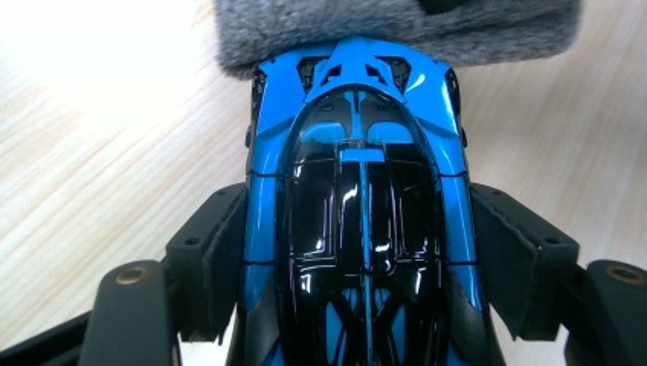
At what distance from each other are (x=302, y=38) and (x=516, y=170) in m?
0.15

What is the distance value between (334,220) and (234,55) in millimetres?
81

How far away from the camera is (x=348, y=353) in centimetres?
6.5

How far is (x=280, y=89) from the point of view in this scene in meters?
0.09

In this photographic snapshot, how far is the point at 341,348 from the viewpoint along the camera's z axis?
6.5 centimetres

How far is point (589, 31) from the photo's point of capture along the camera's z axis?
0.798 ft

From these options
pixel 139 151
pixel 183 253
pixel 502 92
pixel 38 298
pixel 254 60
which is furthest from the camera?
pixel 502 92

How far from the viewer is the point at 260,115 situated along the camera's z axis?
90mm

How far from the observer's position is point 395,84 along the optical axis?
0.10 metres

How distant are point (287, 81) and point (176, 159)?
127mm

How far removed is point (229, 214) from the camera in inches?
3.00

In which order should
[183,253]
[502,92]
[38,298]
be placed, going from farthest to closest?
[502,92]
[38,298]
[183,253]

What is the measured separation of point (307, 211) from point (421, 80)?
53 millimetres

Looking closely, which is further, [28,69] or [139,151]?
[28,69]

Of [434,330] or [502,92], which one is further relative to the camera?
[502,92]

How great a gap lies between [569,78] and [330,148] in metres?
0.22

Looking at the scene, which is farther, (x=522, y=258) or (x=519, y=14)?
(x=519, y=14)

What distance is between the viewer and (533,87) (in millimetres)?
219

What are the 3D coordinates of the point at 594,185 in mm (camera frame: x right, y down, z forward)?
(154, 1, 187)

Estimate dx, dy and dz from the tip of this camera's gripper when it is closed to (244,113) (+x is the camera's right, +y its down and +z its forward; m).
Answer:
(-0.060, -0.052, 0.097)

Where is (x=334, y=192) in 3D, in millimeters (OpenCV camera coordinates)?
(2, 2, 75)

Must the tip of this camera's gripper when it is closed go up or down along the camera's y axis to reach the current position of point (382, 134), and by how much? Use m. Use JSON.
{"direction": "up", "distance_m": 0.020}

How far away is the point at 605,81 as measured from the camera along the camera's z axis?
0.727 feet

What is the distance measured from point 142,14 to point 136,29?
1.7cm

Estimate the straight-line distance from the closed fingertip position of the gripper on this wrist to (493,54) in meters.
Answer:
0.09

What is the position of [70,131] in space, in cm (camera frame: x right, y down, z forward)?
(-15.7, -3.2, 20.4)

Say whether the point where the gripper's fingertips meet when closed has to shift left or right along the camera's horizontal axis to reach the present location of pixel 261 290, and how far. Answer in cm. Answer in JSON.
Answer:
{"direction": "left", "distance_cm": 2.3}
